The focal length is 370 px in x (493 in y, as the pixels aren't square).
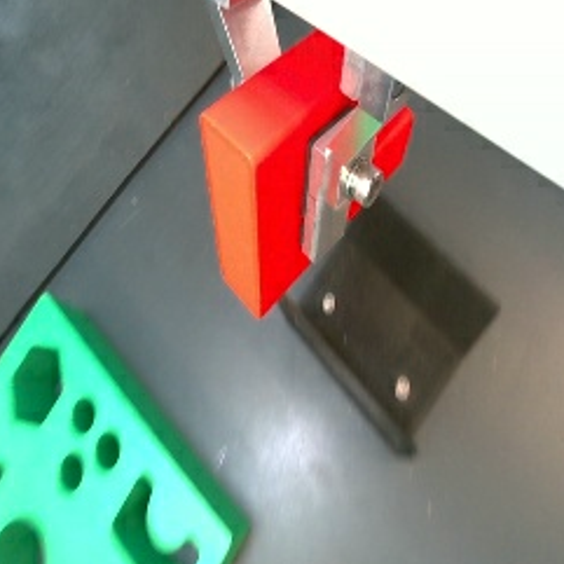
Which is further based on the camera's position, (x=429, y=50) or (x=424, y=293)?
(x=424, y=293)

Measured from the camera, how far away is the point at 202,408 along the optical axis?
316 mm

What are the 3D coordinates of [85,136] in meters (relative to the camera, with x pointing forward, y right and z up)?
(0.358, -0.197, 0.109)

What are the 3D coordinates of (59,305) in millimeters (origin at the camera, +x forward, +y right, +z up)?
(318, -198, -16)

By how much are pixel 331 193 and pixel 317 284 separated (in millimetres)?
198

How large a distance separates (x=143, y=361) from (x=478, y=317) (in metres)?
0.283

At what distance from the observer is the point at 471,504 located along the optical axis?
0.864 feet

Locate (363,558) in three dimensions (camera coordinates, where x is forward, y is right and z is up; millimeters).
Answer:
(267, 60, -151)

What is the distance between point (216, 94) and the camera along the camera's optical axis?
15.58 inches

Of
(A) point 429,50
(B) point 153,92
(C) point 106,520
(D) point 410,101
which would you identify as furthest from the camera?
(B) point 153,92

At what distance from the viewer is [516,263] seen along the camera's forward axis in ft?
0.980

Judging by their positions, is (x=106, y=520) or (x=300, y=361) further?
(x=300, y=361)

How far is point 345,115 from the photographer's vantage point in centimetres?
11.8

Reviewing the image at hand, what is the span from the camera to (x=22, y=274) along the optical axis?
361 mm

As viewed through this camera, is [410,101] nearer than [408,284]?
No

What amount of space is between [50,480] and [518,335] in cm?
36.9

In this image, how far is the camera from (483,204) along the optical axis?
1.035 ft

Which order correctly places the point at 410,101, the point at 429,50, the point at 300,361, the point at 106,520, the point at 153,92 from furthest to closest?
the point at 153,92, the point at 410,101, the point at 300,361, the point at 106,520, the point at 429,50

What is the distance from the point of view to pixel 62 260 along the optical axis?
0.381 metres

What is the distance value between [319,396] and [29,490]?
0.233m

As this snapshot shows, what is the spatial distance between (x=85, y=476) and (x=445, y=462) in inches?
10.59

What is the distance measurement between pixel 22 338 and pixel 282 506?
0.246 m

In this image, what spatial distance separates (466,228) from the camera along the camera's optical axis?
0.313 metres
